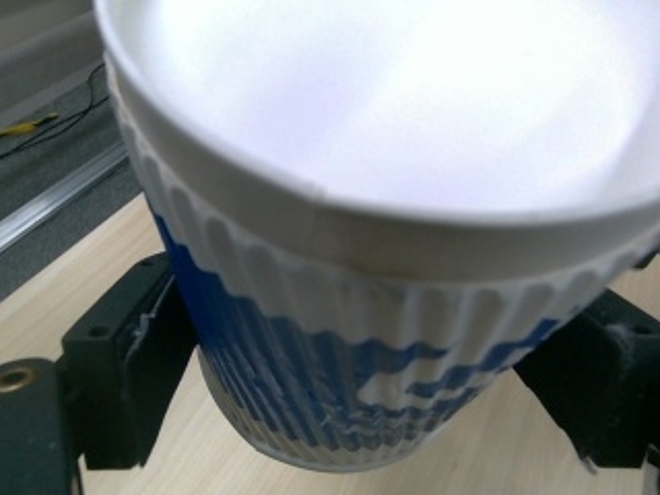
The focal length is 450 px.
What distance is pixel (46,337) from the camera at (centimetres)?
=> 41.5cm
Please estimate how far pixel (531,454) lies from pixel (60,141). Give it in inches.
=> 64.7in
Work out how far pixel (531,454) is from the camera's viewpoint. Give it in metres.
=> 0.414m
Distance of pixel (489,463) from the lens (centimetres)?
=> 40.4cm
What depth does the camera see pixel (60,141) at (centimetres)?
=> 148.6cm
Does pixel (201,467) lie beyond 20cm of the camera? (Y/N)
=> Y
